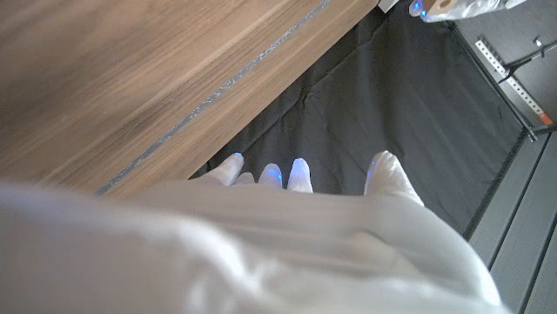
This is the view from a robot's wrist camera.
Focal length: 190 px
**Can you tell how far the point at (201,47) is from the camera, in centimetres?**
It's roughly 22.7 cm from the lens.

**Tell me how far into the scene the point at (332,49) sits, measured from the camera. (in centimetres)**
Its depth is about 71.2 cm.

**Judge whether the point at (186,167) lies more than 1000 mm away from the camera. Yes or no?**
No

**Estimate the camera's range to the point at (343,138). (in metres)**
Roughly 0.664 m.

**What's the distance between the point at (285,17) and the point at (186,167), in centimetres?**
About 36.2 cm apart.

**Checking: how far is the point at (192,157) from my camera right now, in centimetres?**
Approximately 45.1 cm.

